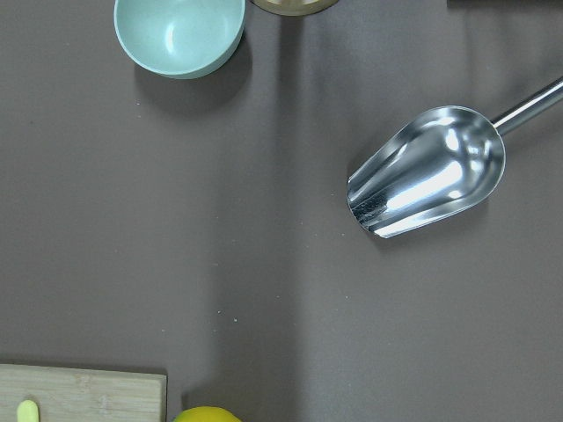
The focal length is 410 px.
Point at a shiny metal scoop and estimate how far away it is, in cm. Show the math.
Location: (441, 166)
Opposite edges: (441, 107), (480, 201)
Apparent span = √((480 - 441)² + (201 - 107)²) = 102 px
True span ≈ 9.5 cm
Distance from the camera = focal length · true span / apparent span = 410 · 9.5 / 102 = 38.2 cm
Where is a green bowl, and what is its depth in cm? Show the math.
Location: (179, 39)
Opposite edges: (119, 39), (239, 39)
Apparent span = 239 - 119 = 120 px
True span ≈ 12.2 cm
Distance from the camera = focal length · true span / apparent span = 410 · 12.2 / 120 = 41.7 cm
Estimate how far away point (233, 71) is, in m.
0.45
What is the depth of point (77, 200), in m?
0.46
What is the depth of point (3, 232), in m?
0.47
